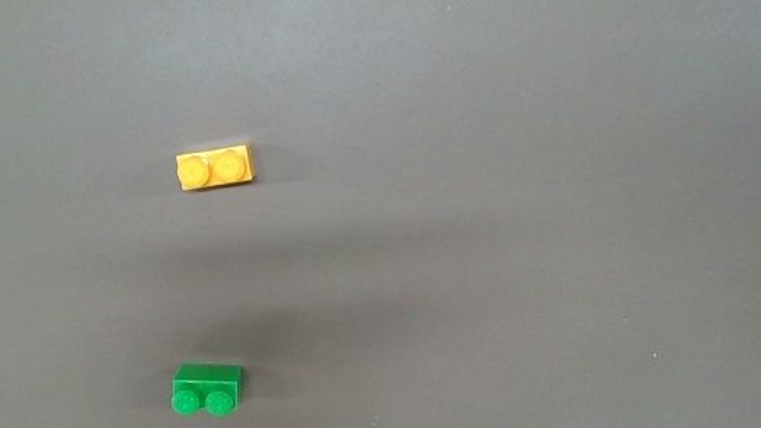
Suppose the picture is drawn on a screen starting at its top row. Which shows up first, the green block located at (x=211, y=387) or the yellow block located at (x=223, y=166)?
the yellow block
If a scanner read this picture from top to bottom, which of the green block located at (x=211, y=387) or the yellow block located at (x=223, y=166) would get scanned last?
the green block
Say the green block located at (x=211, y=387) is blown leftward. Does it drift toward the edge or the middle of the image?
the edge
